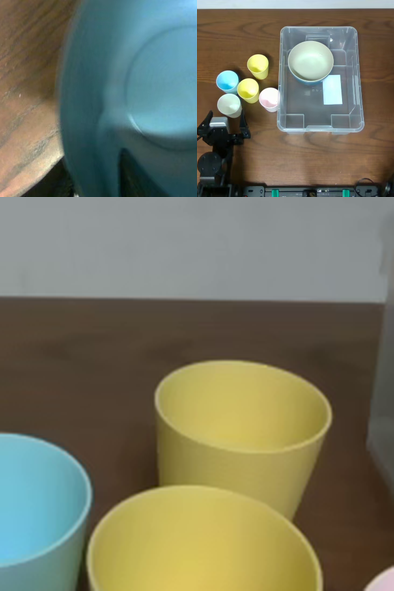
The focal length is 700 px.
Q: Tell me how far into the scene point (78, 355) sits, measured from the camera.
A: Estimated at 51.4 centimetres.
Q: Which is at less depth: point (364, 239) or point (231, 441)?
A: Closer: point (231, 441)
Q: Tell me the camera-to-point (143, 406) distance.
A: Roughly 46.4 centimetres.
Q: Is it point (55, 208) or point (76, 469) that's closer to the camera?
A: Point (76, 469) is in front.
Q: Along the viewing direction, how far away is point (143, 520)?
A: Looks like 25.7 centimetres.
